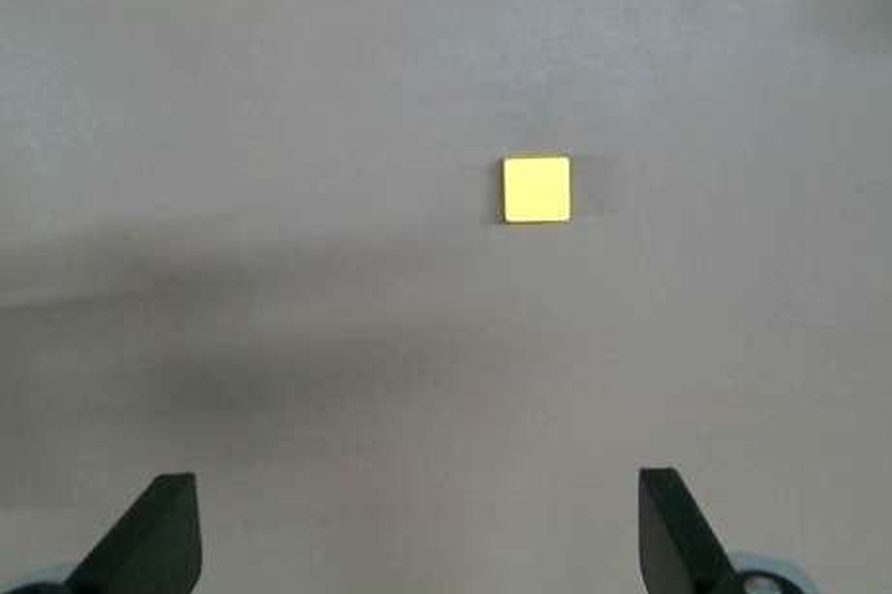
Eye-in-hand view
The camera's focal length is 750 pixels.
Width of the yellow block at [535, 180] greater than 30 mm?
yes

